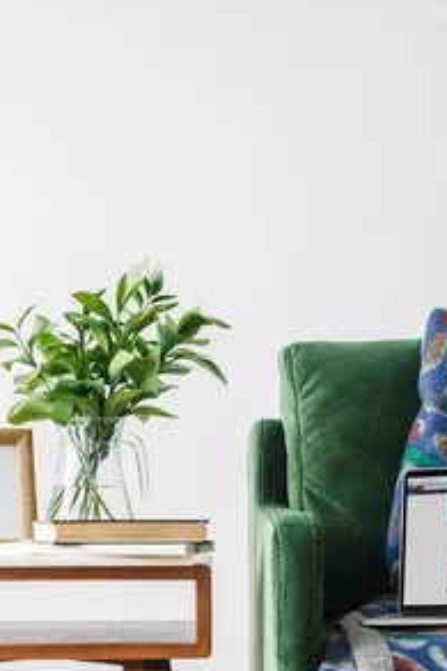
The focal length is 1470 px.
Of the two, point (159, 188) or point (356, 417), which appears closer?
point (356, 417)

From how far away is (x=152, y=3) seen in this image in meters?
2.53

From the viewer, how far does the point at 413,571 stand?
5.58ft

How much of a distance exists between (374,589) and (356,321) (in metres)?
0.62

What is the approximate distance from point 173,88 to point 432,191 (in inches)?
18.5

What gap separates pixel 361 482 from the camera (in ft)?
6.65

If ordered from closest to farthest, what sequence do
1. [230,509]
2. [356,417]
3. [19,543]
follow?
[19,543]
[356,417]
[230,509]

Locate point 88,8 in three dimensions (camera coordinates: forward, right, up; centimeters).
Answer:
(253, -23, 55)

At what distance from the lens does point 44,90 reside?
2520 millimetres

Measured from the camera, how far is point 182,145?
2506 millimetres

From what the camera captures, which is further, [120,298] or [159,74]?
[159,74]

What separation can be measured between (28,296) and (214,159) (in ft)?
1.27

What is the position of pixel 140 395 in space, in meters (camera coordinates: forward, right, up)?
(1.86, -0.10, -0.08)

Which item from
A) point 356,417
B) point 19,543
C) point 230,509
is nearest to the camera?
point 19,543

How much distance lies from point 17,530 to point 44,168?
84 centimetres

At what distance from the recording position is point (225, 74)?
2.52 metres

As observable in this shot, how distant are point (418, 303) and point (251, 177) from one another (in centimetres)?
35

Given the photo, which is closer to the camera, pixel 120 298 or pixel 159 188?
pixel 120 298

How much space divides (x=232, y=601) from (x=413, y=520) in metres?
0.77

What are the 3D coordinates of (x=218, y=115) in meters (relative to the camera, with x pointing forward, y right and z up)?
(2.51, -0.01, 0.37)

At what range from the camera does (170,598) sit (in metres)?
2.44

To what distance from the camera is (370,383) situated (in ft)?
6.86

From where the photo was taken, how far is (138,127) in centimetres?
251
